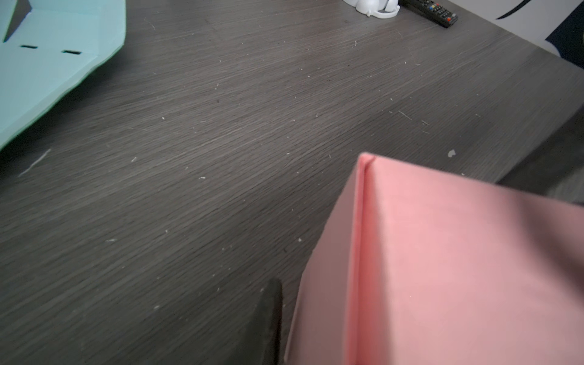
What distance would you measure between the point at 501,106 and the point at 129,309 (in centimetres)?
40.3

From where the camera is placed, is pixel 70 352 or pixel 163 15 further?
pixel 163 15

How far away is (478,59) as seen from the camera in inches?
12.57

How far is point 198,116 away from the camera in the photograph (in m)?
0.181

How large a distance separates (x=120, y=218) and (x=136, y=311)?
0.179ft

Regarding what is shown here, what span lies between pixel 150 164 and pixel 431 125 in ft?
0.870

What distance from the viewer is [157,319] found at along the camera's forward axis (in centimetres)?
10.6

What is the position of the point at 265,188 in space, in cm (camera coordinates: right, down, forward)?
(-2.4, 0.9, 15.4)

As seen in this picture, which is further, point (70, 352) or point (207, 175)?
point (207, 175)

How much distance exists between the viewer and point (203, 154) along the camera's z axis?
0.162 m

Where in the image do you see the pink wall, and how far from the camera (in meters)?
(458, 269), 0.050 meters

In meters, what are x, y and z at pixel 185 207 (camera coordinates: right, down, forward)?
(-0.076, 0.020, 0.139)

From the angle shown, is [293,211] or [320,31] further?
[320,31]

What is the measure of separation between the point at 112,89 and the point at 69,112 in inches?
1.43

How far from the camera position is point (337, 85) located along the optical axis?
0.762 ft

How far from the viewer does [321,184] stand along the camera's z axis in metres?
0.162

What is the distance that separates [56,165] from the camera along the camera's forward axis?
141 mm

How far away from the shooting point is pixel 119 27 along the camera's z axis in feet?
0.593
